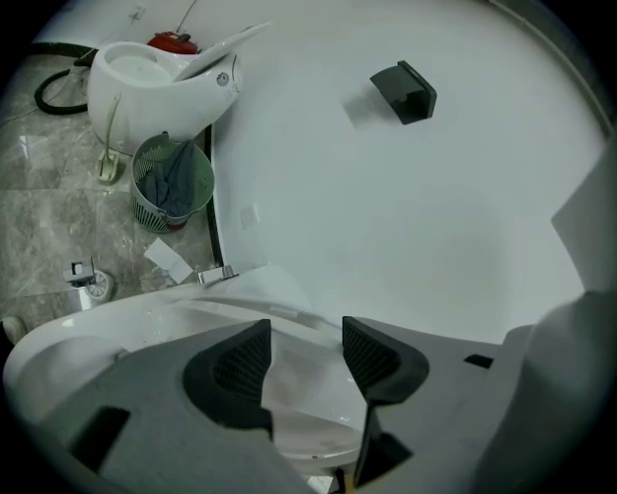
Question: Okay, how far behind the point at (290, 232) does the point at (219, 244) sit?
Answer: ~20.1 cm

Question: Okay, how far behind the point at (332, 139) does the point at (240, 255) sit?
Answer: ~22.0 cm

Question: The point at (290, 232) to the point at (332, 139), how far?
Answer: ~35.5 cm

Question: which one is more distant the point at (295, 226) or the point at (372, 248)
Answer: the point at (295, 226)

